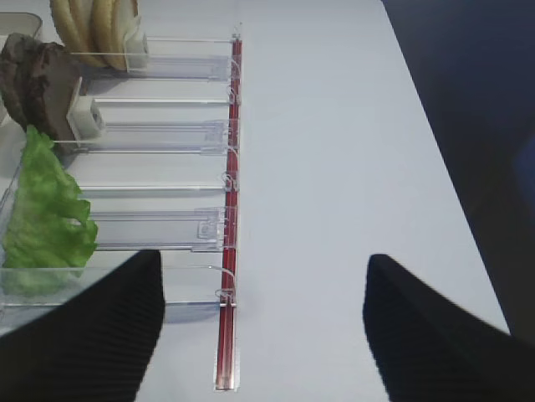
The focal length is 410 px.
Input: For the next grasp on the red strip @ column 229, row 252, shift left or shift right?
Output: left
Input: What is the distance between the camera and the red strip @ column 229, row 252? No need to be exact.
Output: approximately 27 cm
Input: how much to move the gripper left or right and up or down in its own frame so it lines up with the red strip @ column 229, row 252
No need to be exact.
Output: left by 3 cm; down by 7 cm
